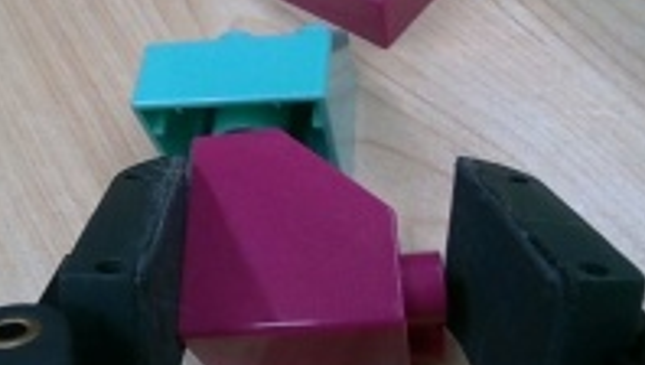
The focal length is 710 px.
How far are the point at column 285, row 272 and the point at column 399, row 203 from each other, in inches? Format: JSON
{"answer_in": 2.0}

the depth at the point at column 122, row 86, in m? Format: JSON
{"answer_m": 0.157}

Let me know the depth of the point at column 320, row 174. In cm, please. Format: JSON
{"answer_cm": 8.9}

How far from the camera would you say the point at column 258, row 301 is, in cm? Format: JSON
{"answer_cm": 8.1}

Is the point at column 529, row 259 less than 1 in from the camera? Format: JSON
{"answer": false}

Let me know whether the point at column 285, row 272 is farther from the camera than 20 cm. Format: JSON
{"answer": false}

